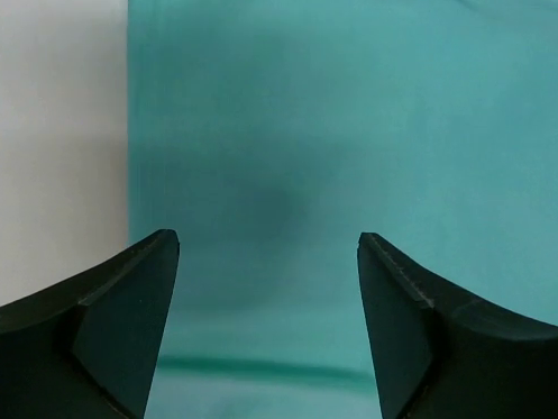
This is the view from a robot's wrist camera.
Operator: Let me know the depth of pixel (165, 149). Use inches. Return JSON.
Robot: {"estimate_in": 7.8}
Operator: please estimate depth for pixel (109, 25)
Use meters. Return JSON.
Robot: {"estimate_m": 0.171}
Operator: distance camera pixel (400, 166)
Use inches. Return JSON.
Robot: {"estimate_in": 8.4}
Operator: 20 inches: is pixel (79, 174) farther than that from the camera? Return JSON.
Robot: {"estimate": false}
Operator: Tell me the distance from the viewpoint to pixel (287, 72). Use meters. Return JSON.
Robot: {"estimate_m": 0.187}
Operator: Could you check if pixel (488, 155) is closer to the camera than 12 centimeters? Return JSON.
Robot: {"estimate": false}
